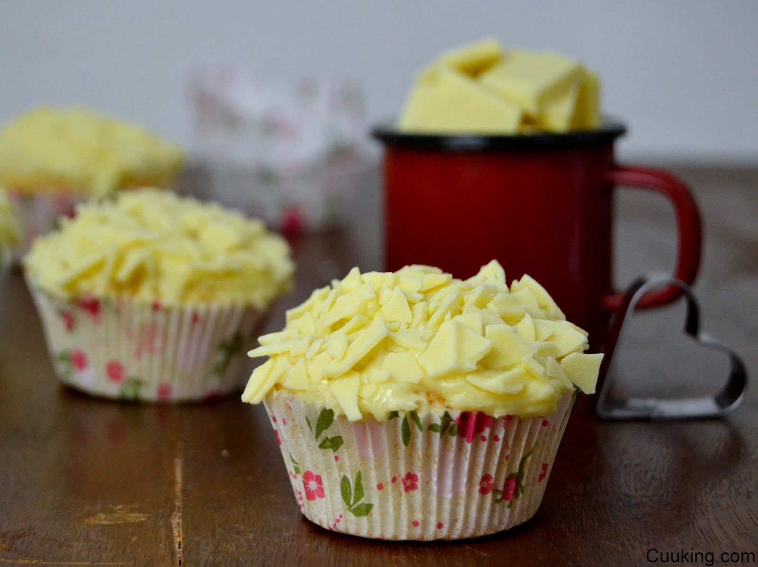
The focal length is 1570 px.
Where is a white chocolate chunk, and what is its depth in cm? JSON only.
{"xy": [453, 349], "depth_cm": 33.4}
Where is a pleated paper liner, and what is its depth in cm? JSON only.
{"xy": [416, 469], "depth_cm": 34.3}
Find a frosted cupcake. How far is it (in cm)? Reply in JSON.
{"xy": [421, 400], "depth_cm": 33.6}
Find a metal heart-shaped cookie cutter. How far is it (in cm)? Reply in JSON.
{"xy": [661, 404], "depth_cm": 41.6}
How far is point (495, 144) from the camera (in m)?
0.444
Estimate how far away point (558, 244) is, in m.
0.449
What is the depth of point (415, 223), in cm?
46.6
